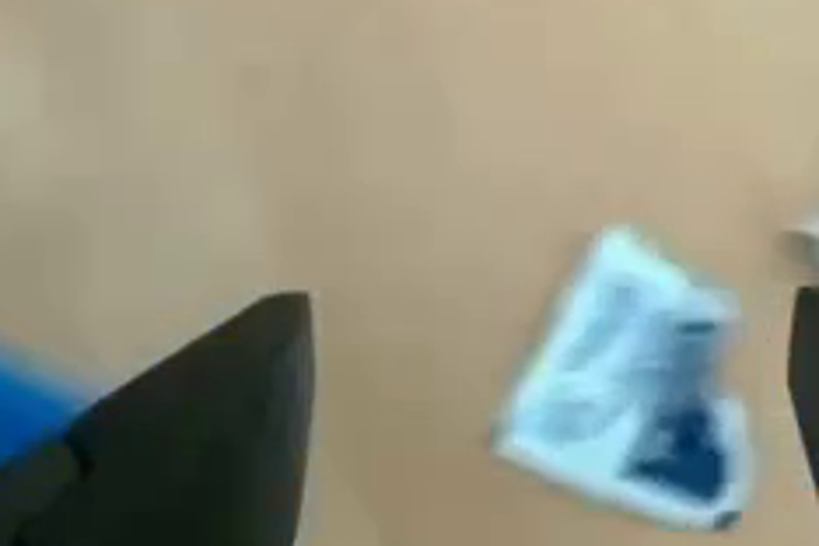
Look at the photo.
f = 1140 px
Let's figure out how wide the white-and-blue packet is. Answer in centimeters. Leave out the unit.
4.3
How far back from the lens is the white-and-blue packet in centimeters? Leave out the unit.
21.3
